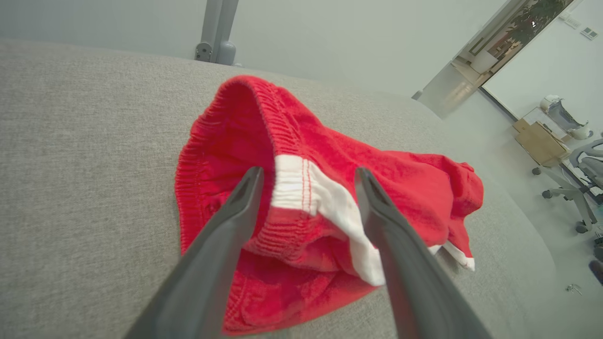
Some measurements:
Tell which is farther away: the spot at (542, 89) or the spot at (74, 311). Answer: the spot at (542, 89)
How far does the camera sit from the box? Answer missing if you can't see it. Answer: 249.2 centimetres
